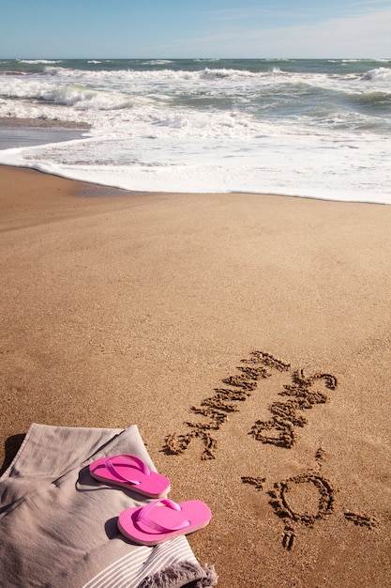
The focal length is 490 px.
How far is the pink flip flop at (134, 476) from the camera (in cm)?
169.8
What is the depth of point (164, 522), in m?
1.559
